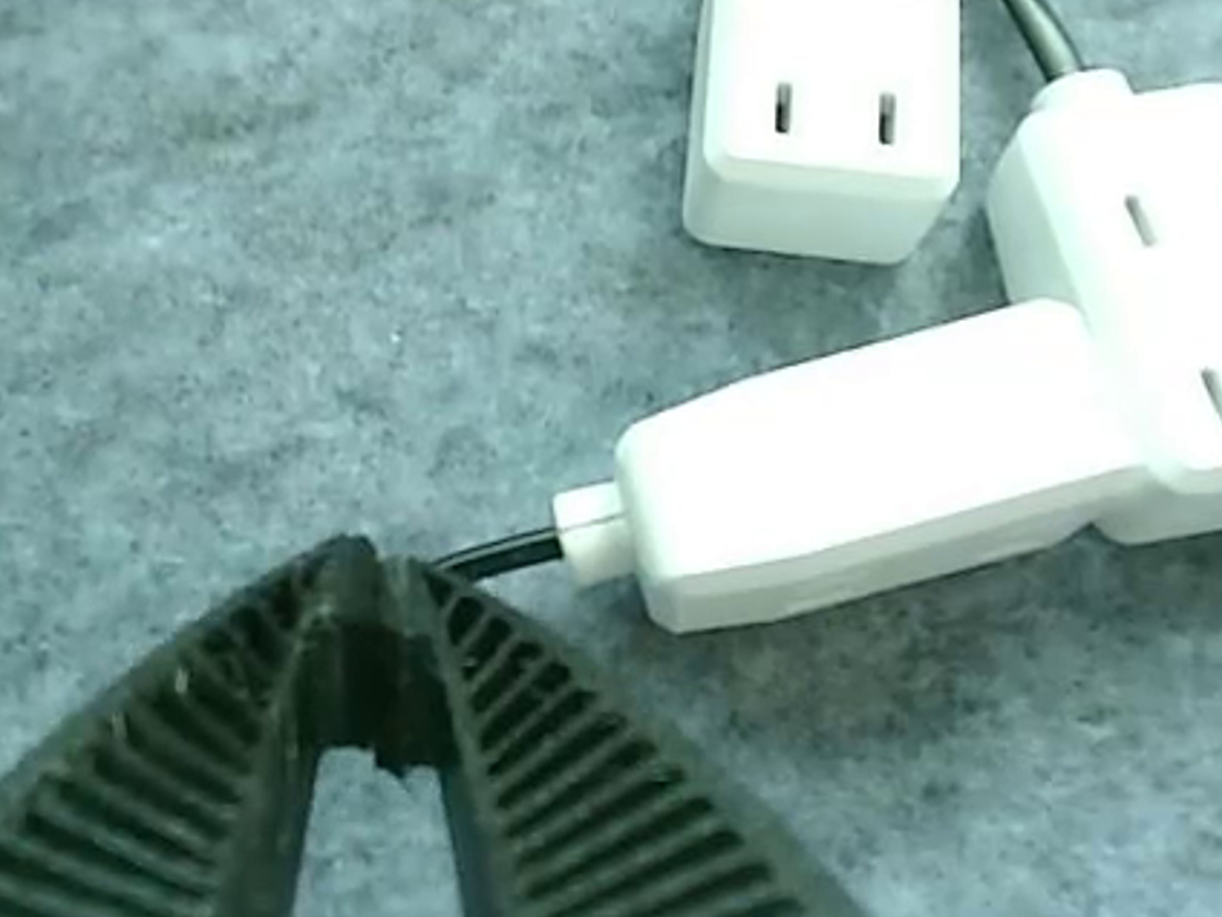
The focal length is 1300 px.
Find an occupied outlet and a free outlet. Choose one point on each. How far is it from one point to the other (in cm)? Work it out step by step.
Occupied outlet: at (1217, 301), depth: about 13.7 cm
Free outlet: at (822, 41), depth: about 15.4 cm
Offset in the image plane: about 4.9 cm
Depth offset = 15.4 - 13.7 = 1.7 cm
Total distance = sqrt(offset in the image plane^2 + depth offset^2) = sqrt(4.9^2 + 1.7^2) = 5.2 cm
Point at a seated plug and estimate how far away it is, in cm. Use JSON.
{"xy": [871, 459], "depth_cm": 12.9}
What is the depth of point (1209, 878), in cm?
13.7
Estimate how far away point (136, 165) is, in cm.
17.5
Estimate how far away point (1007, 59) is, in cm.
17.5
